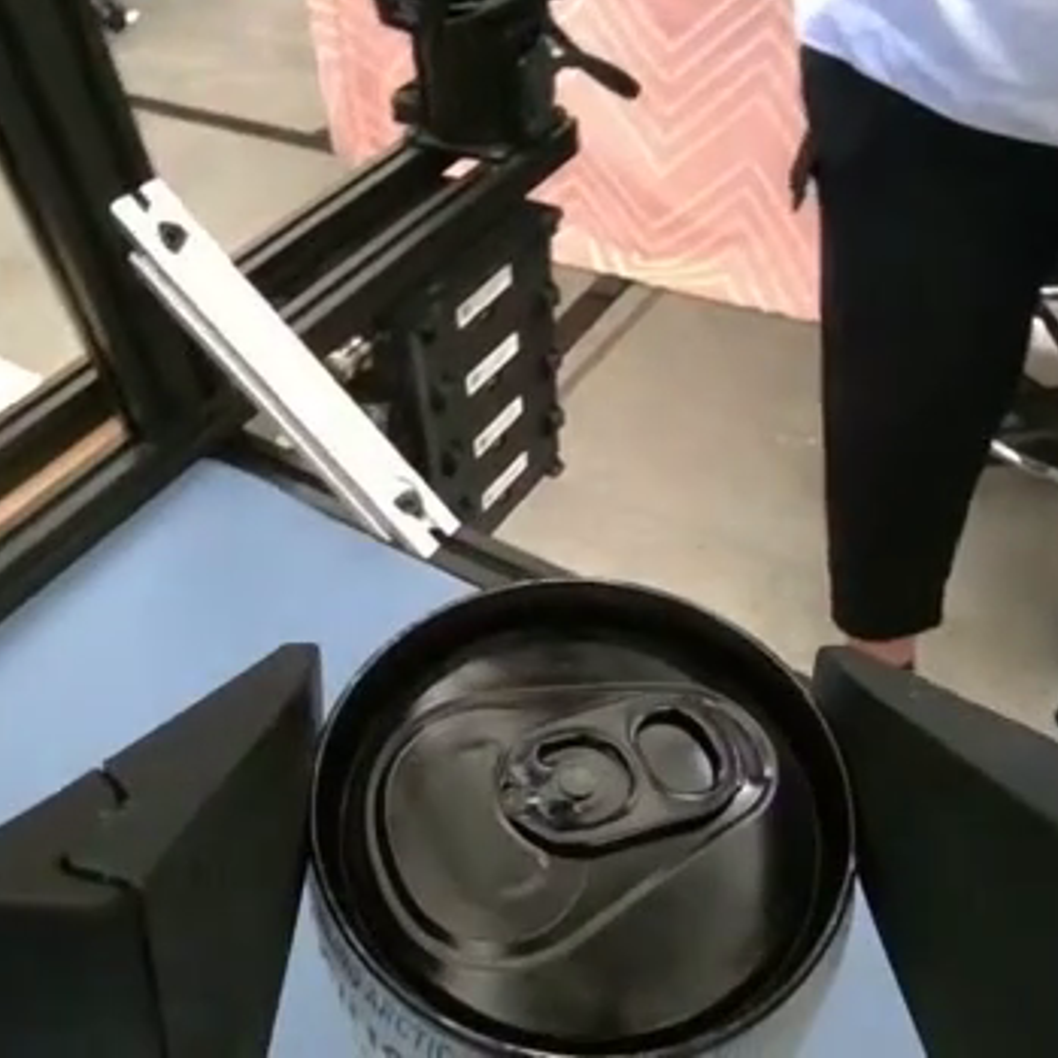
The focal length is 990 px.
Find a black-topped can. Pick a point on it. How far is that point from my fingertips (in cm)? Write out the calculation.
Where the fingertips would meet: pixel (573, 694), depth: about 11.0 cm
Black-topped can: pixel (583, 786), depth: about 9.5 cm
Forward = object depth - fingertip depth = 9.5 - 11.0 = -1.5 cm
Right of the fingertips: about 0.0 cm
Down from the fingertips: about 0.6 cm
Total distance = sqrt(forward^2 + right^2 + down^2) = sqrt((-1.5)^2 + 0.0^2 + 0.6^2) = 1.6 cm
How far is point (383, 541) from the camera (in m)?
0.348
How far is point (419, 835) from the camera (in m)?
0.095
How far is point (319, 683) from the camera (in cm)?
10.9
